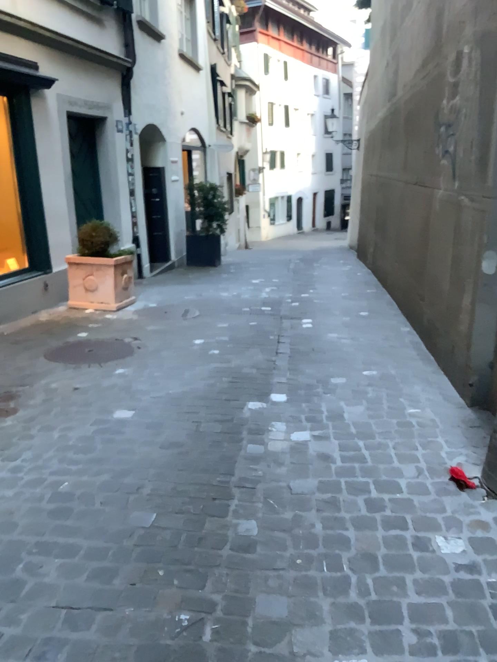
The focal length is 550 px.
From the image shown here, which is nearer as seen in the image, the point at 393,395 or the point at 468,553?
the point at 468,553

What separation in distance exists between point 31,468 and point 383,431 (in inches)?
66.6

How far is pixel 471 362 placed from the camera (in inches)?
116

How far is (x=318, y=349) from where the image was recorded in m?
4.30

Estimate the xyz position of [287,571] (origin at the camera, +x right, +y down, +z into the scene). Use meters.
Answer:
(0.13, 0.81, 1.81)

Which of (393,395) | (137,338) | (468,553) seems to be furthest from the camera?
(137,338)

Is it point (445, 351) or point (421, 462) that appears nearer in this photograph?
point (421, 462)

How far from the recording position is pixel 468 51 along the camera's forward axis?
3.04m

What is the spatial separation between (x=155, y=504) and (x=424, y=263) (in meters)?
2.94

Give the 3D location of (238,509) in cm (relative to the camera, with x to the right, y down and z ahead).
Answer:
(-4, 73, 218)

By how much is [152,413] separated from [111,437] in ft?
1.14

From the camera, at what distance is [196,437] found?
111 inches

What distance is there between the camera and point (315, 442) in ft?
9.00

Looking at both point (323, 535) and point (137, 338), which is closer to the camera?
point (323, 535)

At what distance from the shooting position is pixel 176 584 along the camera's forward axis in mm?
1745

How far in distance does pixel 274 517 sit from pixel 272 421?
918 millimetres

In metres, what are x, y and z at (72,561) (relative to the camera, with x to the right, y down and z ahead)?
(-0.59, 0.80, 1.85)

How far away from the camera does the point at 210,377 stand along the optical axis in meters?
3.71

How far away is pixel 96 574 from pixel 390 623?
0.93m

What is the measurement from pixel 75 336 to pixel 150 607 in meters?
3.39

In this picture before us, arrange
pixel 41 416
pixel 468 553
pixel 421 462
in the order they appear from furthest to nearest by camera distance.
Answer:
pixel 41 416, pixel 421 462, pixel 468 553

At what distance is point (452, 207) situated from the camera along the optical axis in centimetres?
330

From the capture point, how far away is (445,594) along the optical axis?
5.52 ft
